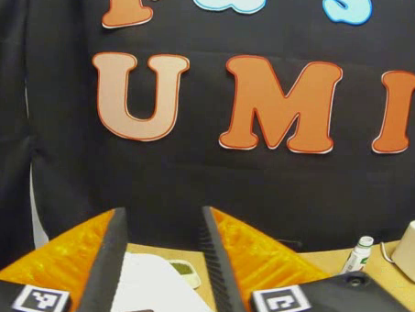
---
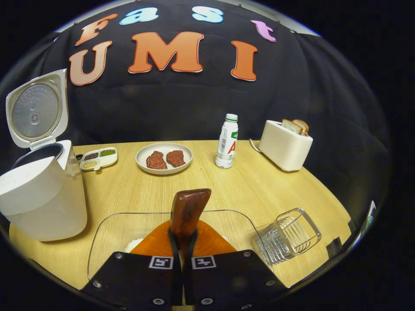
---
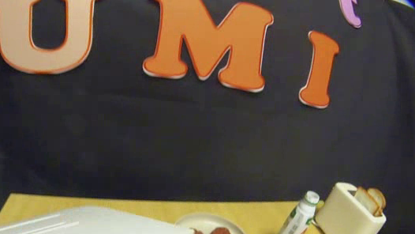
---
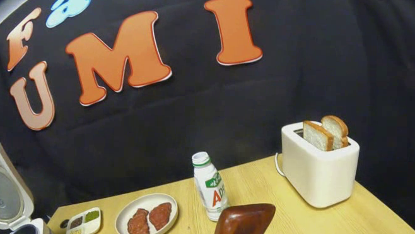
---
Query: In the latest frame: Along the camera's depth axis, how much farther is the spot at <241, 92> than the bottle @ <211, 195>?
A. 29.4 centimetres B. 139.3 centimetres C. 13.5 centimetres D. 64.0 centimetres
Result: A
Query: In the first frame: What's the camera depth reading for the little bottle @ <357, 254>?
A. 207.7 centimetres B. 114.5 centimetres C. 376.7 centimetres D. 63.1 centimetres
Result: D
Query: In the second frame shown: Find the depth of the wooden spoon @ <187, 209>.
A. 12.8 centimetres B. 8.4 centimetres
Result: B
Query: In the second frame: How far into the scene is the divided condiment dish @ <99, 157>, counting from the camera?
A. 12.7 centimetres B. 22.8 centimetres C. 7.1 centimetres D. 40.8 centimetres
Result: D
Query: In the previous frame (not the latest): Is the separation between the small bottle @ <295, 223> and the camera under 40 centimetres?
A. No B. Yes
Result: A
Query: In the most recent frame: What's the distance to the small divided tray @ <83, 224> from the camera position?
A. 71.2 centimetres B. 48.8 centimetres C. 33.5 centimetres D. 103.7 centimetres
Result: B
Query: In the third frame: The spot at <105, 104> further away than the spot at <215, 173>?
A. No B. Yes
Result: A
